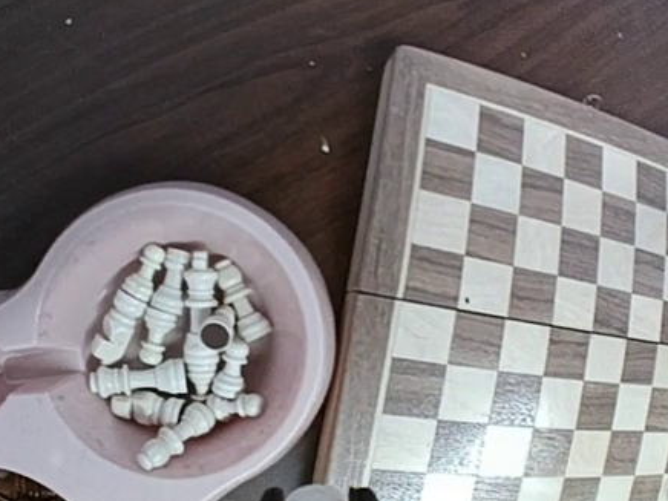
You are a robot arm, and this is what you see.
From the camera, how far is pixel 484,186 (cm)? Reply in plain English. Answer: I'd say 27.7 centimetres.
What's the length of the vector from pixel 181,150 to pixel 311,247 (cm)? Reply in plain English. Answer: Best guess: 9.0 centimetres.
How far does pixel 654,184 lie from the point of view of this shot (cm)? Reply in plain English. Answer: Roughly 30.4 centimetres.
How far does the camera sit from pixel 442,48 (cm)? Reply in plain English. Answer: That's 31.1 centimetres.
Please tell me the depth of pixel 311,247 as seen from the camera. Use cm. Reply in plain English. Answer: The depth is 28.0 centimetres.
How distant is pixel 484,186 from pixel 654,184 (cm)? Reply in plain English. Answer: roughly 13.8 centimetres
